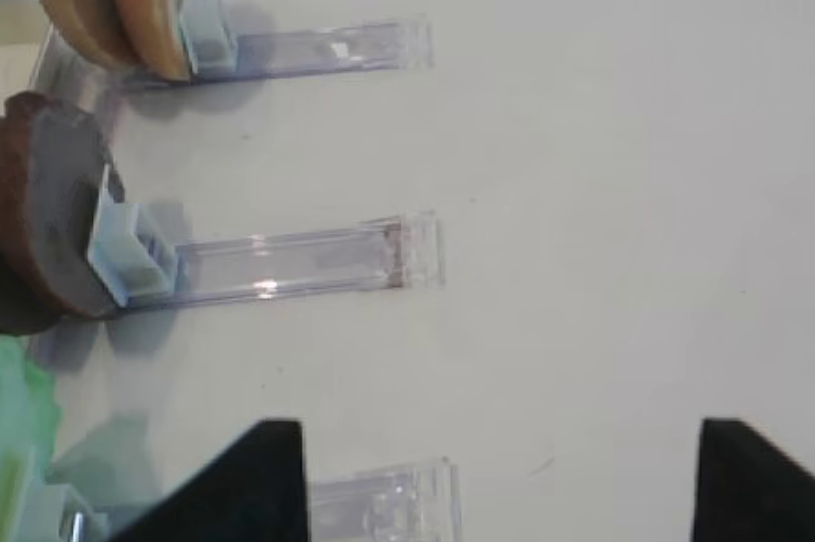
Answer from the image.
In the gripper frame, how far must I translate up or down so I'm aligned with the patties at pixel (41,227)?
down: 1.2 inches

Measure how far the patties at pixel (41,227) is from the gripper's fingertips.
10.6 inches

